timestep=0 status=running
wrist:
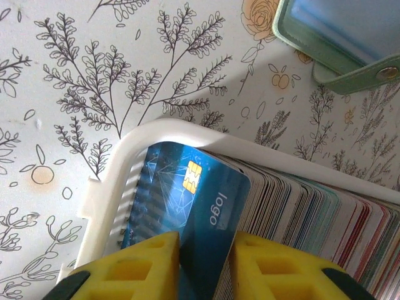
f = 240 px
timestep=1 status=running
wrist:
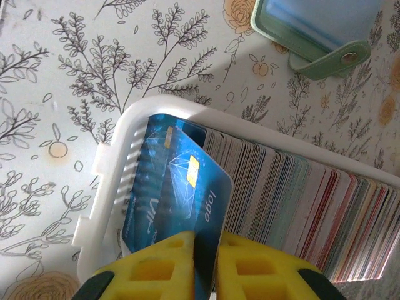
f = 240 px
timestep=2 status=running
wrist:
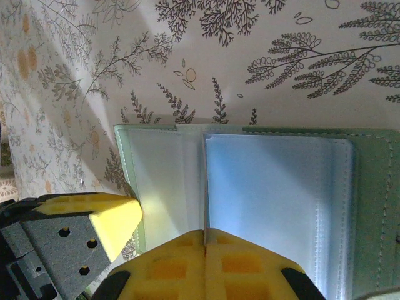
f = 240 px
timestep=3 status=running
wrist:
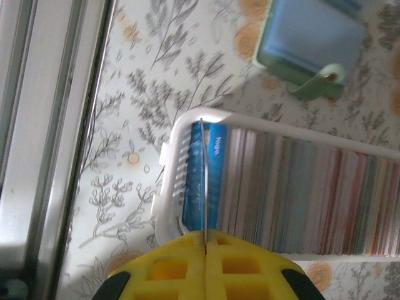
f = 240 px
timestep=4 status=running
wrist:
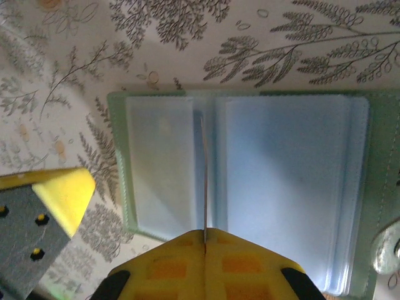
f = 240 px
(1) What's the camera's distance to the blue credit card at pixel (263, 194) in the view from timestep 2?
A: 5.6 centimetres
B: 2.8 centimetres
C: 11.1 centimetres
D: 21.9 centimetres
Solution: C
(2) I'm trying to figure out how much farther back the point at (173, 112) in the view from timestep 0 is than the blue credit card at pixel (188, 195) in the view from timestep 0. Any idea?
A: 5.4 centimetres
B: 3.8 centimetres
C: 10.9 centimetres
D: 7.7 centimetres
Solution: B
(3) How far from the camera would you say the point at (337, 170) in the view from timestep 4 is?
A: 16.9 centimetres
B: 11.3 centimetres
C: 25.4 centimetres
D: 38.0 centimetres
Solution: B
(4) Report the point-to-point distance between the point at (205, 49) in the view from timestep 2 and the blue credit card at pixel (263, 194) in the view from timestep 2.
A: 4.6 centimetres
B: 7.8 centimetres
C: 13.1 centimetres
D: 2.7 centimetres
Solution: B
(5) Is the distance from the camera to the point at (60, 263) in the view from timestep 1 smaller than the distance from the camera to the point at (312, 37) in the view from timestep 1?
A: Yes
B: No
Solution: A
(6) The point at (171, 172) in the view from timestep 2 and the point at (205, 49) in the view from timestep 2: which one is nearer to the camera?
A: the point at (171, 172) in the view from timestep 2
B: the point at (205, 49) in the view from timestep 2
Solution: B
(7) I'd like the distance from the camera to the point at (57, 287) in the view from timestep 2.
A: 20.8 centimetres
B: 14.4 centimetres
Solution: B
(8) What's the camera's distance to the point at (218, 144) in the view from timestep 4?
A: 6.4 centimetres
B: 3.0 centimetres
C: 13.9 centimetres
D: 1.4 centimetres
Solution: C
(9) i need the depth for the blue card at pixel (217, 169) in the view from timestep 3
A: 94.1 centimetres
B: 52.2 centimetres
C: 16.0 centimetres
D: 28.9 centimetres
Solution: C
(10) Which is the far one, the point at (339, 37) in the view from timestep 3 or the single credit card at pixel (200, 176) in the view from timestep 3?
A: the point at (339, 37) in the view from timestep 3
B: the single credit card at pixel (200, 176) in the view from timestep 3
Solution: A
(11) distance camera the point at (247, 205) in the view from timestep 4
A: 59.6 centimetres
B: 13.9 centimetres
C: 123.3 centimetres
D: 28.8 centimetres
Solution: B
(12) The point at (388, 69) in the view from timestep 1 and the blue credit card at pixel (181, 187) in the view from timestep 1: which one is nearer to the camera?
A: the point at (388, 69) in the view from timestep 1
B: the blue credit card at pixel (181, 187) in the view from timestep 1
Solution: B
